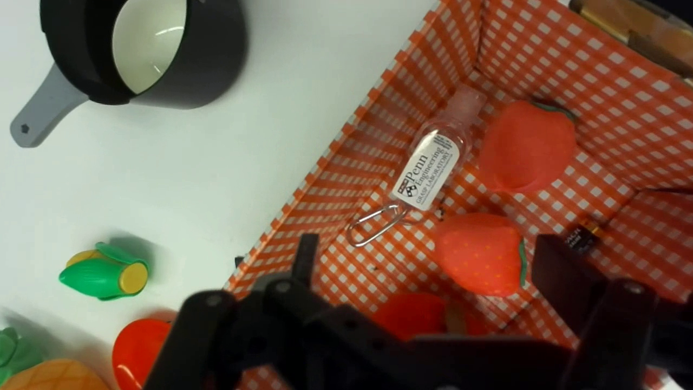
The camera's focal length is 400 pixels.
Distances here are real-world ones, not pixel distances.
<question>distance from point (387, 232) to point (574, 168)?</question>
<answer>About 12.6 cm.</answer>
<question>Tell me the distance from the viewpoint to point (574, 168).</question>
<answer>About 24.9 cm.</answer>
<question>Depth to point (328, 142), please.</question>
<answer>About 30.4 cm.</answer>
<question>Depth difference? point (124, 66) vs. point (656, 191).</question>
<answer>About 6.9 cm.</answer>
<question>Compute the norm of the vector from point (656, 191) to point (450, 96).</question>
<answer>About 13.2 cm.</answer>
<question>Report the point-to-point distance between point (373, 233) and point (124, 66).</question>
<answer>About 22.4 cm.</answer>
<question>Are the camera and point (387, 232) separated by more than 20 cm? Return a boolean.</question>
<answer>True</answer>
